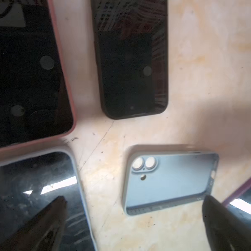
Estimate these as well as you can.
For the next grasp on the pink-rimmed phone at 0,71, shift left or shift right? left
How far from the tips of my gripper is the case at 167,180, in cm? 11.0
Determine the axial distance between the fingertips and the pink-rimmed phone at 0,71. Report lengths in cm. 4.3
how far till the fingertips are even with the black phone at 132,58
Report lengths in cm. 8.4
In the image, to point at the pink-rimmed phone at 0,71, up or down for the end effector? up
